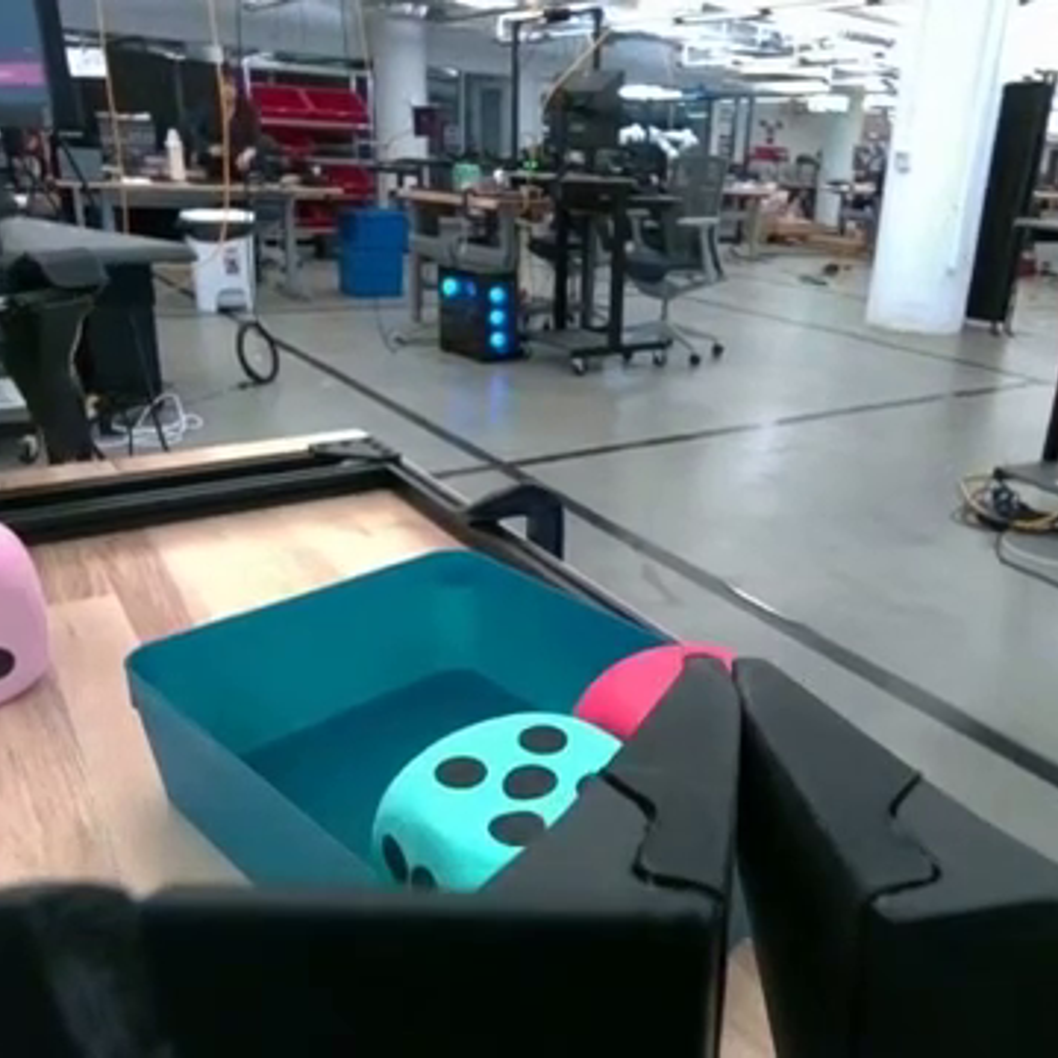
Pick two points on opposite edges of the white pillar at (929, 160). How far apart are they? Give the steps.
Actual size ≈ 53.2 cm
Edges: (893, 154), (985, 170)
Size in the image = √((985 − 893)² + (170 − 154)²) = 93 px
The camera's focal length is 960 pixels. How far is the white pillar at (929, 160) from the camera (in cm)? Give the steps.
Depth = focal length × actual size ÷ size in the image = 960 × 53.2 ÷ 93 = 549.2 cm
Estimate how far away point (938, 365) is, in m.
5.31
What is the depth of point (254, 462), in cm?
79.6
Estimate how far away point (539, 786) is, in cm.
30.6
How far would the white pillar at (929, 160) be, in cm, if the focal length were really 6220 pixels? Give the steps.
Depth = focal length × actual size ÷ size in the image = 6220 × 53.2 ÷ 93 = 3558.1 cm
